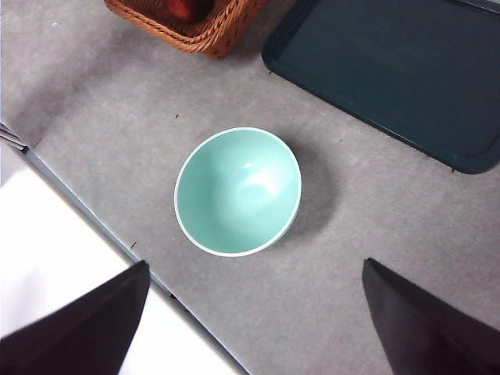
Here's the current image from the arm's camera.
> Euclidean distance to the gripper's fingertips: which is larger, that of the teal bowl seen at (x=238, y=187) or that of the dark tray seen at (x=410, y=66)? Name the object.
the dark tray
> Horizontal direction for moving the brown woven wicker basket seen at (x=212, y=37) to the dark tray seen at (x=410, y=66)? (left/right)
right
> Which way does the teal bowl seen at (x=238, y=187) have to go in the picture to reach the brown woven wicker basket seen at (x=212, y=37)? Up or down?
up
